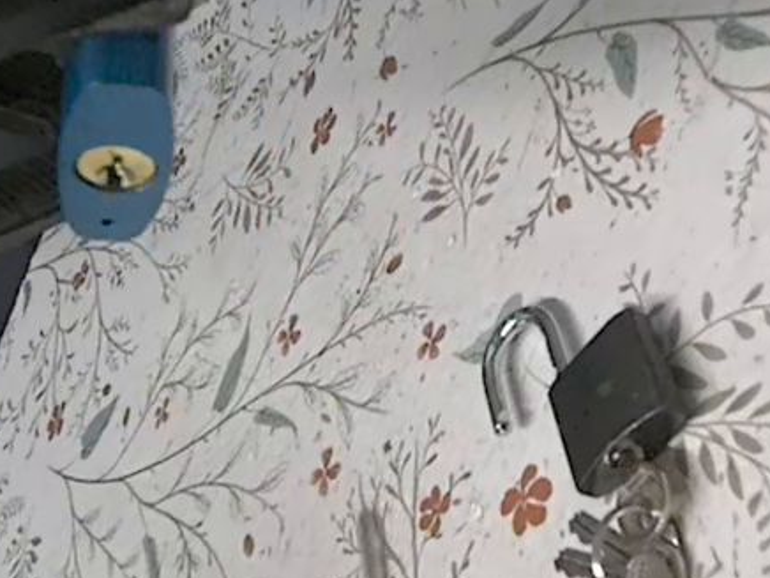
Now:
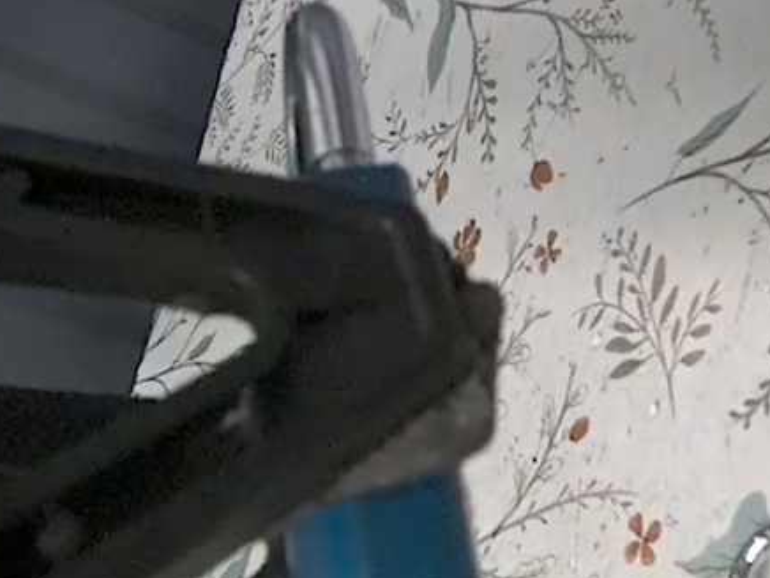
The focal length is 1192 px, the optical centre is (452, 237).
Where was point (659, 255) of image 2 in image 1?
[469, 123]
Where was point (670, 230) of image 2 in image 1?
[479, 104]
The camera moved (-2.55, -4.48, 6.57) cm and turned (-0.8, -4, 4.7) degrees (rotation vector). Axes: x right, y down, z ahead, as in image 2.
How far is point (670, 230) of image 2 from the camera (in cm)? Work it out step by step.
In image 1: (479, 104)
Lens distortion: small, but non-square pixels can throw off triangulation
Depth by eye ≈ 31.0 cm
